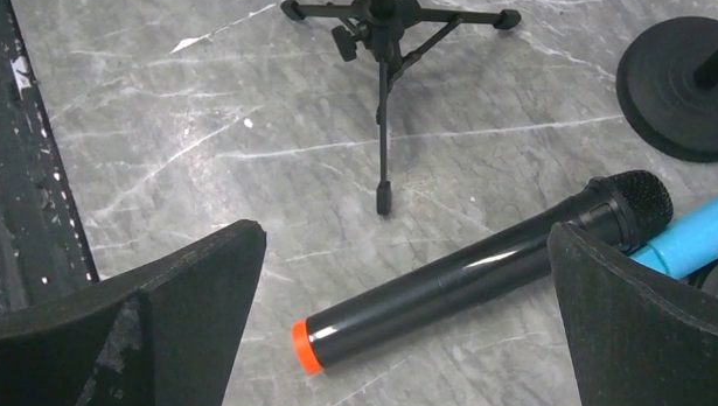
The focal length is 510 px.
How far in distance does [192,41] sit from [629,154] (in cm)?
33.9

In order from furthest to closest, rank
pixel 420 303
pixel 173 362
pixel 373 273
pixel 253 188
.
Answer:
1. pixel 253 188
2. pixel 373 273
3. pixel 420 303
4. pixel 173 362

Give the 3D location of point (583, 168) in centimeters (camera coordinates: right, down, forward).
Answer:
(15.6, -2.4, 33.6)

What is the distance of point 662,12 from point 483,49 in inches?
5.57

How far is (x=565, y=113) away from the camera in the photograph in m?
0.346

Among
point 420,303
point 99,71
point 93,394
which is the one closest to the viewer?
point 93,394

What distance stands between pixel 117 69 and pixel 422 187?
254 millimetres

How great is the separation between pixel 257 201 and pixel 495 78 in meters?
0.193

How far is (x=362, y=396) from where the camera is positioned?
32.6 cm

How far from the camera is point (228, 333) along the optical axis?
5.26 inches

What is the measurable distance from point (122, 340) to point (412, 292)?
229 mm

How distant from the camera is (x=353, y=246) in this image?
34.8 centimetres

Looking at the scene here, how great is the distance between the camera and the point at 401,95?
36.8 cm

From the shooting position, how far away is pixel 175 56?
0.403m

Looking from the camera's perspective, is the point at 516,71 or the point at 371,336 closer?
the point at 371,336

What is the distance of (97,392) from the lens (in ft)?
0.275

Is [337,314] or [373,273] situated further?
[373,273]

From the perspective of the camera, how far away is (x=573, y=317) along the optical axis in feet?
0.401

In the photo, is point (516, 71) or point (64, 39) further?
point (64, 39)

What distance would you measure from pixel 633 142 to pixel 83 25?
0.432m

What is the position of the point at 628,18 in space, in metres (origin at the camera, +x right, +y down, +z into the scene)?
(0.205, -0.141, 0.355)

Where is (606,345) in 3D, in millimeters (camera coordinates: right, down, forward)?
(51, 30, 101)

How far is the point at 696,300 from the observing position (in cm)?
8.2
